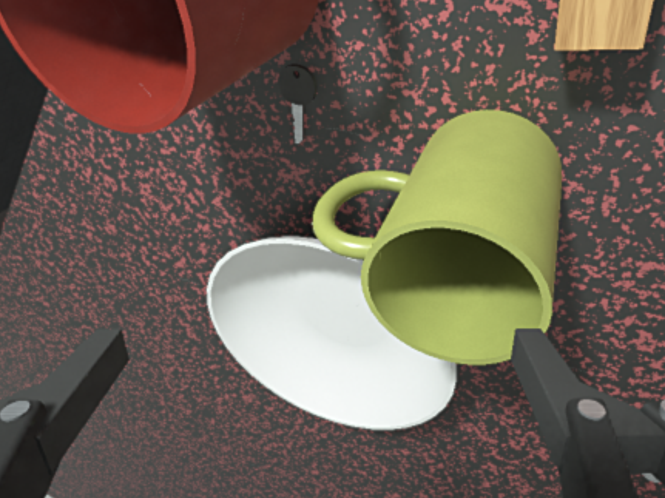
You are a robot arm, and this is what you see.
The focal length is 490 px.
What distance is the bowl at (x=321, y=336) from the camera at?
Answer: about 38.6 centimetres
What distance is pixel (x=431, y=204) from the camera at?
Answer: about 17.3 centimetres
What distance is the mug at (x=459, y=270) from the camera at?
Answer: about 24.4 centimetres
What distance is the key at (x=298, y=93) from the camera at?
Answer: about 26.2 centimetres
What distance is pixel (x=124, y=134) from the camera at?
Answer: about 34.0 centimetres
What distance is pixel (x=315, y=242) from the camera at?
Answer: about 27.7 centimetres
